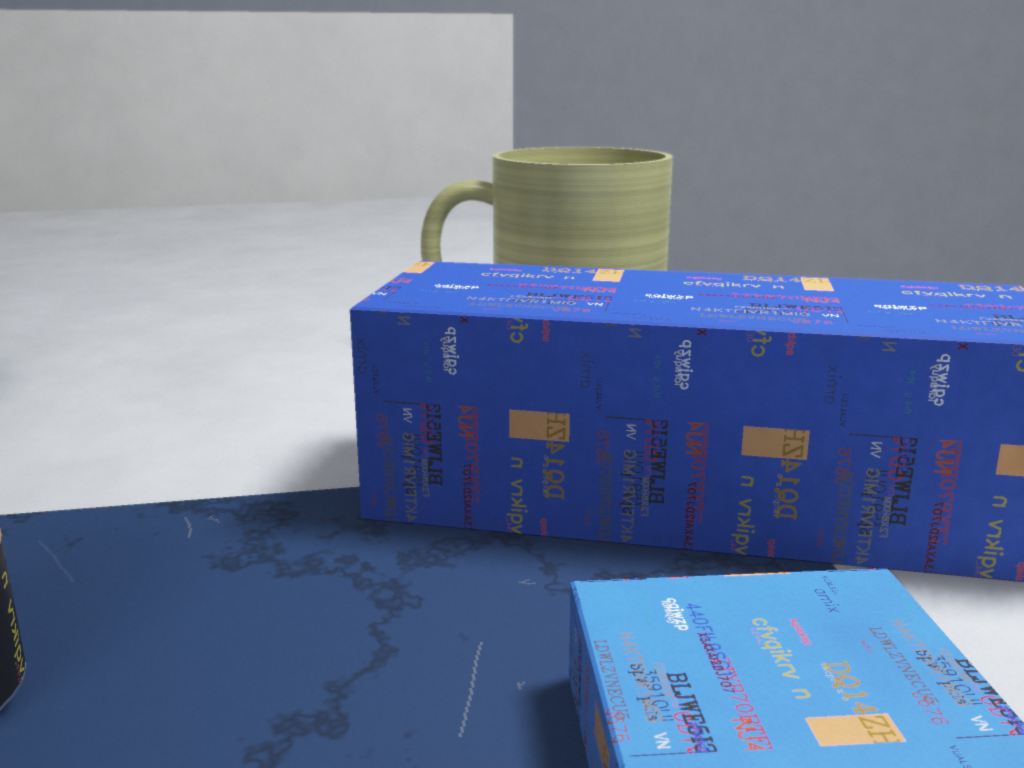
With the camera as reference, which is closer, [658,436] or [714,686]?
[714,686]

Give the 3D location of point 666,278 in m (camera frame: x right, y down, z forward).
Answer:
(0.053, -0.036, 0.333)

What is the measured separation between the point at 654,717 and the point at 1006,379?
149 mm

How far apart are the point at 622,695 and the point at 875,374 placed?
0.131 meters

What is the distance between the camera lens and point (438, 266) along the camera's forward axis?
352mm

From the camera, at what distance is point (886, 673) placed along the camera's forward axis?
0.195 meters

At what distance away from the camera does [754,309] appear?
0.961 ft

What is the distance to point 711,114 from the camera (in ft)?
9.303

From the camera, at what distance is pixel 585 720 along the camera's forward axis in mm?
211

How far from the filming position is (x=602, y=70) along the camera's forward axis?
9.352ft

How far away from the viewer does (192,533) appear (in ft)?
1.020

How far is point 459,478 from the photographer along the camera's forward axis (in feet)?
1.008

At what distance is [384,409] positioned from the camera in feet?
1.000

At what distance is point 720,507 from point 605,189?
17.7 centimetres

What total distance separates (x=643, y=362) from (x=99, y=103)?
2.687 ft

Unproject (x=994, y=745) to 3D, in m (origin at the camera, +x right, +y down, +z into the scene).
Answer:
(0.087, 0.065, 0.175)

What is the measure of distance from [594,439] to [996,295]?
138 millimetres

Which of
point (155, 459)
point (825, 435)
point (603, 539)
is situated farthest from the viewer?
point (155, 459)

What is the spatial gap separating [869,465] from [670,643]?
10.6cm

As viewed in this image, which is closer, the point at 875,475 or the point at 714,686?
the point at 714,686

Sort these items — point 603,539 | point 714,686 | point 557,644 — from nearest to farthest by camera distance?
point 714,686 → point 557,644 → point 603,539

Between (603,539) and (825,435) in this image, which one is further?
(603,539)

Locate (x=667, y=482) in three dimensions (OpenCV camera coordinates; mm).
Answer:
(47, 30, 293)
